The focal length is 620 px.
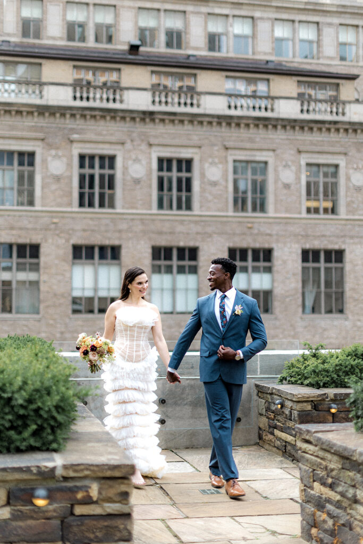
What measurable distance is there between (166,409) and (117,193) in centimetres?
2040

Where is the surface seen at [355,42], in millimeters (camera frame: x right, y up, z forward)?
(9738, 12841, 34562)

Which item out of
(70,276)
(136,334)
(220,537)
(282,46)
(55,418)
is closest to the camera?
(55,418)

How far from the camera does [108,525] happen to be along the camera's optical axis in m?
3.52

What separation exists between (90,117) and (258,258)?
10.1m

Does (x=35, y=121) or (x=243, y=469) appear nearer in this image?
(x=243, y=469)

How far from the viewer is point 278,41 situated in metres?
33.6

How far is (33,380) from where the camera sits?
3.85 metres

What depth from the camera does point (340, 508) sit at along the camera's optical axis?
4230 mm

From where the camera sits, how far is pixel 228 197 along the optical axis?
28.9m

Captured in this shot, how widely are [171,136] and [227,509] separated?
2448cm

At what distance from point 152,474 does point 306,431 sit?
8.16 ft

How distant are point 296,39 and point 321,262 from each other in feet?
42.1

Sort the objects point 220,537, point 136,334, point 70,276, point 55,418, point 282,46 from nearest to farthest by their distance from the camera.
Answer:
1. point 55,418
2. point 220,537
3. point 136,334
4. point 70,276
5. point 282,46

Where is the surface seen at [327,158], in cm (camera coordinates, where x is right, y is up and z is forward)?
(706, 550, 3000)

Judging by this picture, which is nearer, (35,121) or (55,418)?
(55,418)

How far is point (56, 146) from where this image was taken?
2762 cm

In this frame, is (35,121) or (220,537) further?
(35,121)

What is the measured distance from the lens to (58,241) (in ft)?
89.1

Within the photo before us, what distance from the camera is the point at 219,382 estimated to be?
6.20 m

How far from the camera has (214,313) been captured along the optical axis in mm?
6395

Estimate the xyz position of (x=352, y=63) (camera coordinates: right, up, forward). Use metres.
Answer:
(9.47, 11.55, 34.25)

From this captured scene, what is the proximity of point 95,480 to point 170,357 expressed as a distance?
3595mm
